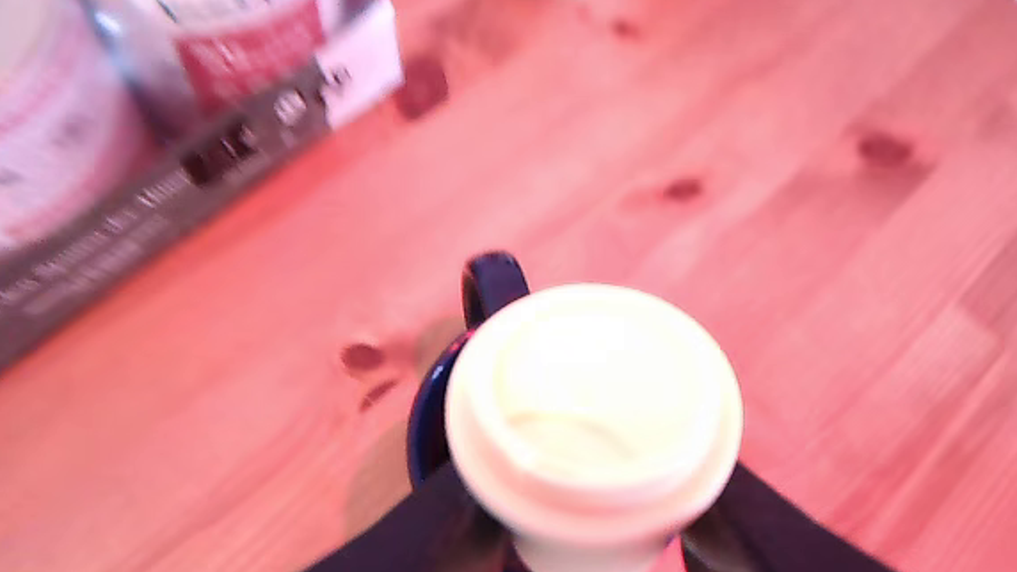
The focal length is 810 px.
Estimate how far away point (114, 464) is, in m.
0.299
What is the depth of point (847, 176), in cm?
39.4
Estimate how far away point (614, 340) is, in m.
0.101
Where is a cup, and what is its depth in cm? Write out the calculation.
Position in the image: (594, 405)
Endpoints: (446, 399), (728, 478)
Apparent size = √((728 − 446)² + (478 − 399)²) = 293 px
Actual size ≈ 3.5 cm
Depth = focal length × actual size / apparent size = 810 × 3.5 / 293 = 9.7 cm
